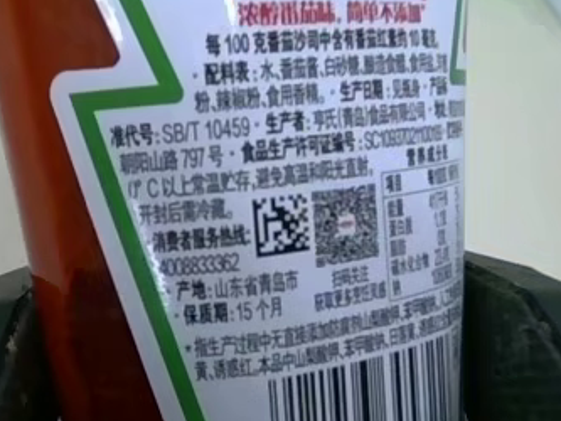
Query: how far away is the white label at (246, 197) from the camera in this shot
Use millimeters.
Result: around 65mm
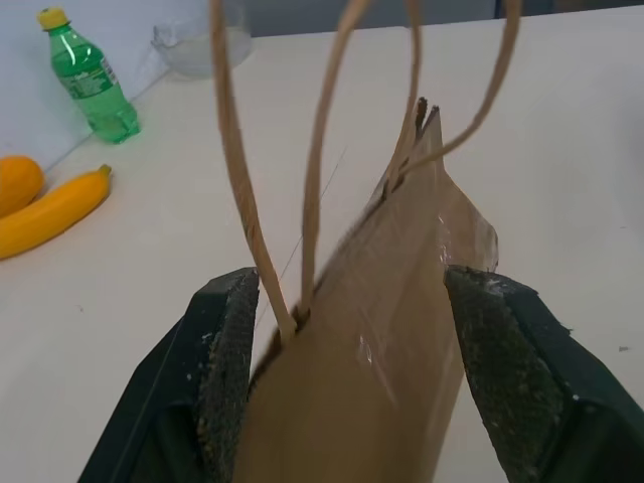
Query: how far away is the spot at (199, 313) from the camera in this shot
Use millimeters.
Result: around 74mm
